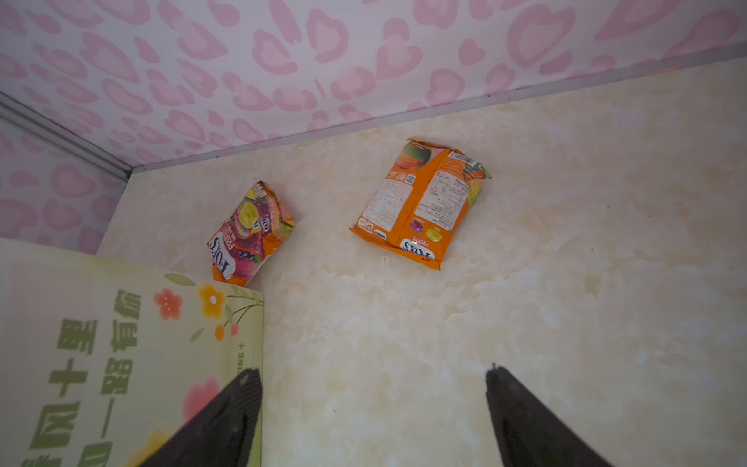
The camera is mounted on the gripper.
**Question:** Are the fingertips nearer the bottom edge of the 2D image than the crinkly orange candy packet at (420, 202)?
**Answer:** Yes.

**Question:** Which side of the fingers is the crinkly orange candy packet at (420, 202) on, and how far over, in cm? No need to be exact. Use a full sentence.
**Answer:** In the left-right direction, the crinkly orange candy packet at (420, 202) is displaced from the claw by 6 centimetres to the right.

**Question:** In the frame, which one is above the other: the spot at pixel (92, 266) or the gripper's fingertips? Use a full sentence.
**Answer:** In the frame, the spot at pixel (92, 266) is above the gripper's fingertips.

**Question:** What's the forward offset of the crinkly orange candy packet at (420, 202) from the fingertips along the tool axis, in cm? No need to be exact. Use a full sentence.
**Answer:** In the pointing direction, the distance still to close between the jaws and the crinkly orange candy packet at (420, 202) is 24 centimetres.

